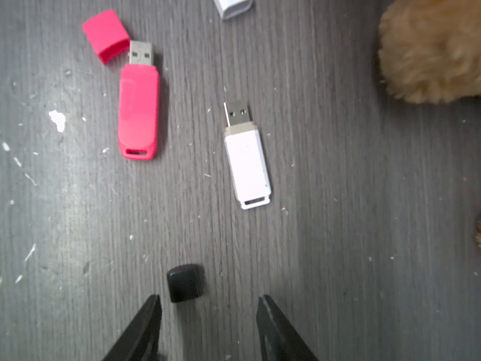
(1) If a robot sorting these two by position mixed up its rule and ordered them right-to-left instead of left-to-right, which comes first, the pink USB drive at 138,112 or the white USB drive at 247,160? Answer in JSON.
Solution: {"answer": "the white USB drive"}
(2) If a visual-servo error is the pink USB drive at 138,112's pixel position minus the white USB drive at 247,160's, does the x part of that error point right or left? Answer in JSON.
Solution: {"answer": "left"}
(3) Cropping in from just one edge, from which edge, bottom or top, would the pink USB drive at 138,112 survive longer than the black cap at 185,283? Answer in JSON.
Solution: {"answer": "bottom"}
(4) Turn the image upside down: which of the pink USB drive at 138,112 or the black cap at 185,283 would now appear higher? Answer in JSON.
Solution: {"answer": "the black cap"}
